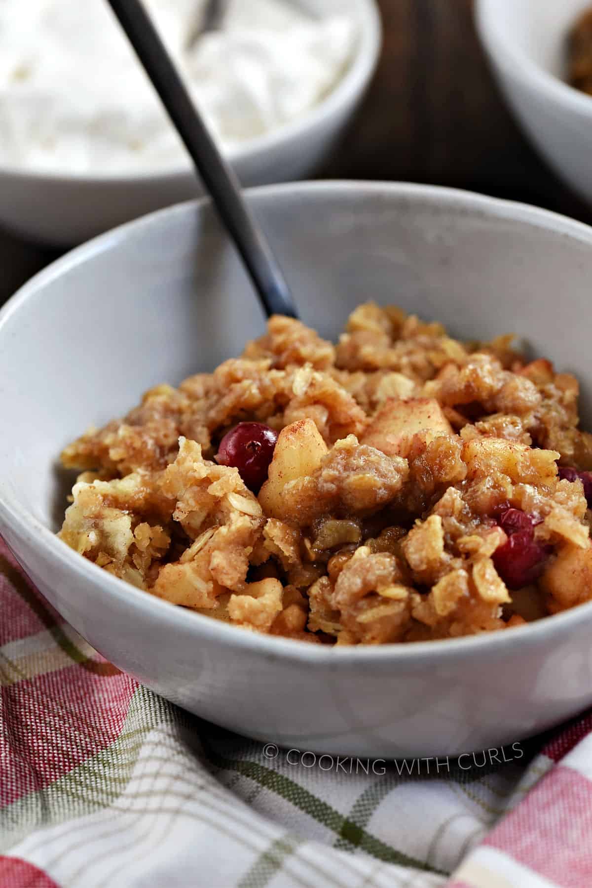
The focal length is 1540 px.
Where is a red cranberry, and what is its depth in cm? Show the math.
Position in the image: (248, 451)
Opposite edges: (247, 423), (251, 489)
Size in the image = √((251 - 247)² + (489 - 423)²) = 66 px
Physical size ≈ 1.3 cm
Depth = focal length × physical size / size in the image = 1540 × 1.3 / 66 = 30.3 cm
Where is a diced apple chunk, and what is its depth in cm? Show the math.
Position in the image: (291, 462)
Opposite edges: (265, 511), (313, 423)
Size in the image = √((313 - 265)² + (511 - 423)²) = 100 px
Physical size ≈ 1.9 cm
Depth = focal length × physical size / size in the image = 1540 × 1.9 / 100 = 29.3 cm
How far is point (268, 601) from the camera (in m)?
0.274
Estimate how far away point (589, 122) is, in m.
0.370
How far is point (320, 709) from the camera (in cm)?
25.6
